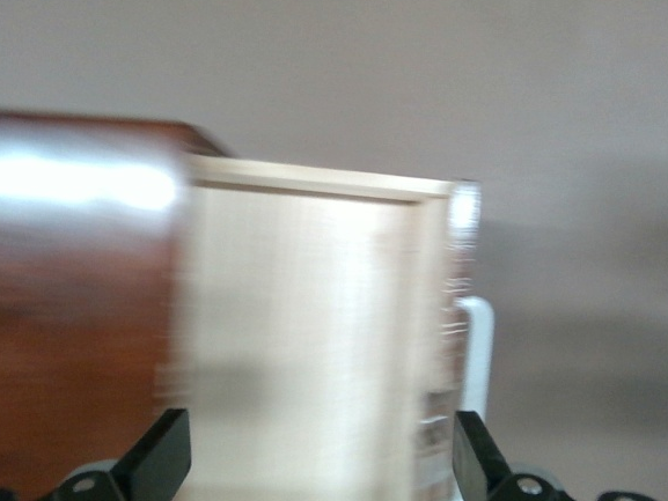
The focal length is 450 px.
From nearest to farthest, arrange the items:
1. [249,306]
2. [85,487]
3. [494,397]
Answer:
[85,487] < [249,306] < [494,397]

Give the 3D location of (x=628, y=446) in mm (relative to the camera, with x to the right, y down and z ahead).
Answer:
(317, 211, 461)

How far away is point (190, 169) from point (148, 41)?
0.294 metres

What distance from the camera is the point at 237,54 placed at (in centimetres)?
47.3

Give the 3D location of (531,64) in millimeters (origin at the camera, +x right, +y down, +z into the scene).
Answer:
(206, -194, 463)

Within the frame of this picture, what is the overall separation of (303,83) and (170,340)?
314 mm

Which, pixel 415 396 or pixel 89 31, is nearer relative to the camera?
pixel 415 396

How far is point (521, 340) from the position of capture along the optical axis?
0.465 metres

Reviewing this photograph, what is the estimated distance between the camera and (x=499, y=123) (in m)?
0.465

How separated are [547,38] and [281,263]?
371mm

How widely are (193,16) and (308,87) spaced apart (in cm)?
13.9

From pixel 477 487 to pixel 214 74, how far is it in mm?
463

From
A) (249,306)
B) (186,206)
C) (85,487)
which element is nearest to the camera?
(85,487)

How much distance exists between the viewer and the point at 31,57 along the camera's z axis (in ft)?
1.580

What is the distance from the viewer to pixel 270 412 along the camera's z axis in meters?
0.330

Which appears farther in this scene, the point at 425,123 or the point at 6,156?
the point at 425,123

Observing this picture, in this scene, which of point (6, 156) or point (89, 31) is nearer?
point (6, 156)

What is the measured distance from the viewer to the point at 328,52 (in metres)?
0.470

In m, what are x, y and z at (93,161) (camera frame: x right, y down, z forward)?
(-0.138, -0.051, 0.263)

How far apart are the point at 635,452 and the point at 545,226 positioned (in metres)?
0.264

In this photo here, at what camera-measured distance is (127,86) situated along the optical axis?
0.478m

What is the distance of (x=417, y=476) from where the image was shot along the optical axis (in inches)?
13.02

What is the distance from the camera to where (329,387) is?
343 mm
